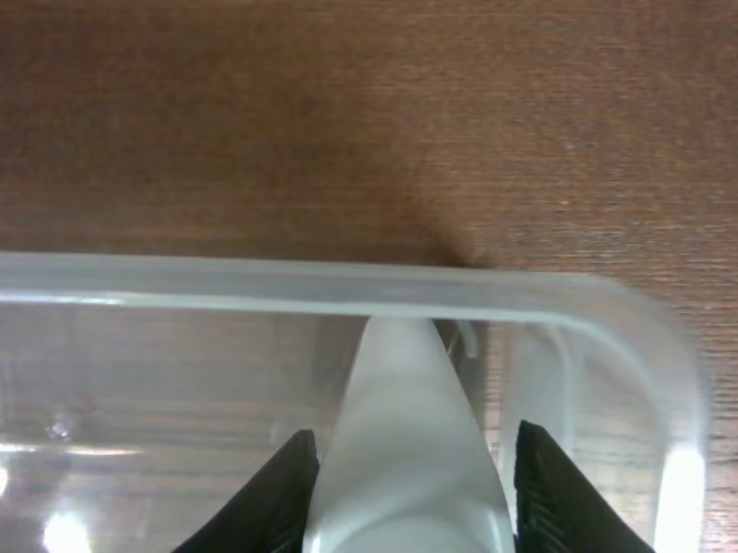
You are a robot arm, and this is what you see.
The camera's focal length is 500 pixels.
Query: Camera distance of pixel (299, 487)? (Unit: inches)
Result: Approximately 3.0 in.
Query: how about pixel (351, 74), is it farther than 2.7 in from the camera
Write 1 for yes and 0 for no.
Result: 1
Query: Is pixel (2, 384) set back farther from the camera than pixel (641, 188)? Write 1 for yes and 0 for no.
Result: 1
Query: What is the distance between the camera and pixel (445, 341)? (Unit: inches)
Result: Approximately 6.5 in.
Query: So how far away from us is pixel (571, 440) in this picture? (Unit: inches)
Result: Approximately 6.2 in.
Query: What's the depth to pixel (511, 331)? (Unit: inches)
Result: Approximately 6.1 in.
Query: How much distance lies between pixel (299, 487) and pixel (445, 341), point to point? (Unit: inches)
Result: Approximately 3.8 in.
